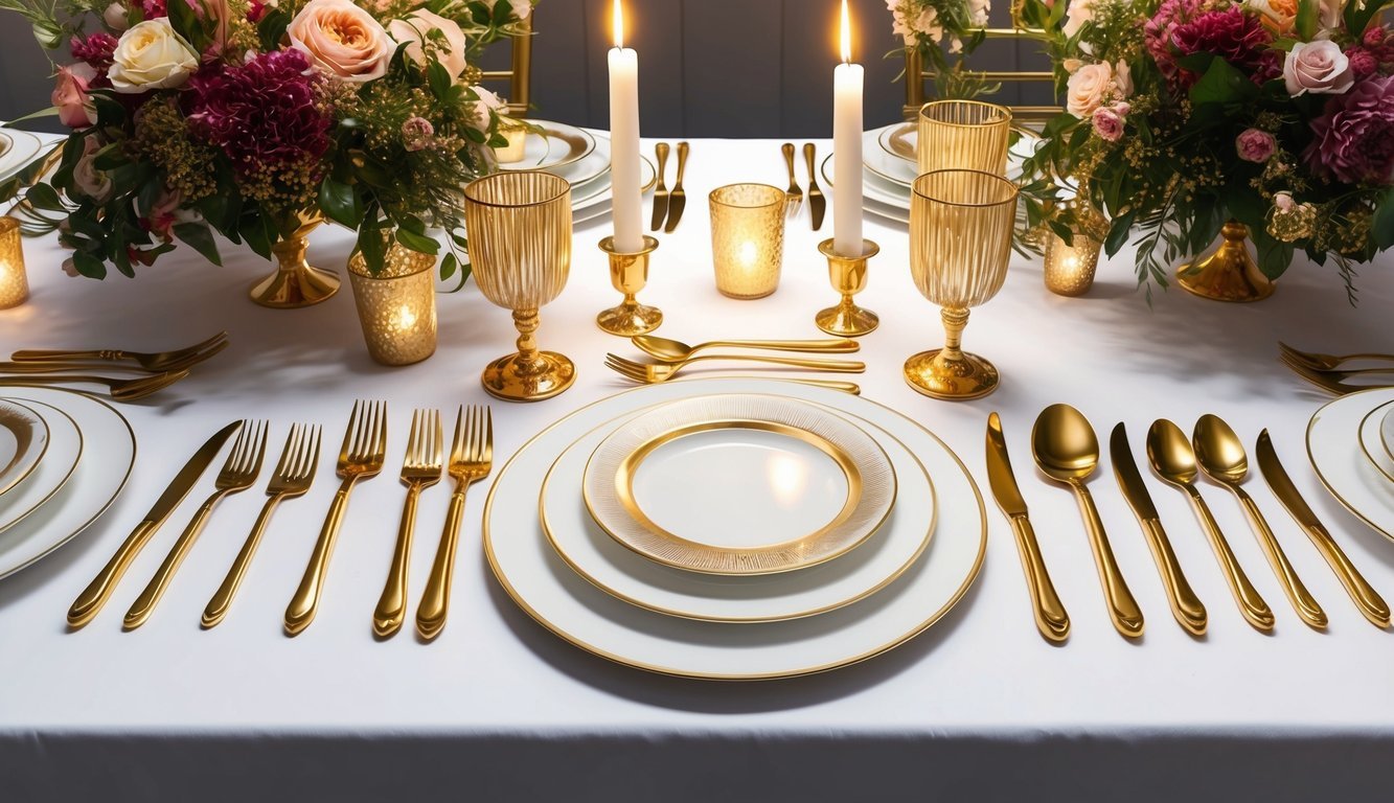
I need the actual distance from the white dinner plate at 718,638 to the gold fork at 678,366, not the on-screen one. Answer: Straight line: 35.5 cm.
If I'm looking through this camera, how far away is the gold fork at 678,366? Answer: Roughly 124.0 cm.
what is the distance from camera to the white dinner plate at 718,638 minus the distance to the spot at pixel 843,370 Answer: About -30.4 cm.
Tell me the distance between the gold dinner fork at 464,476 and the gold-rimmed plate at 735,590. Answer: approx 23.7 cm
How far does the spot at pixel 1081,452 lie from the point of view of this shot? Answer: That's 109.0 cm.
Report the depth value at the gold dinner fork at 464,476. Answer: It's about 108.6 cm away.
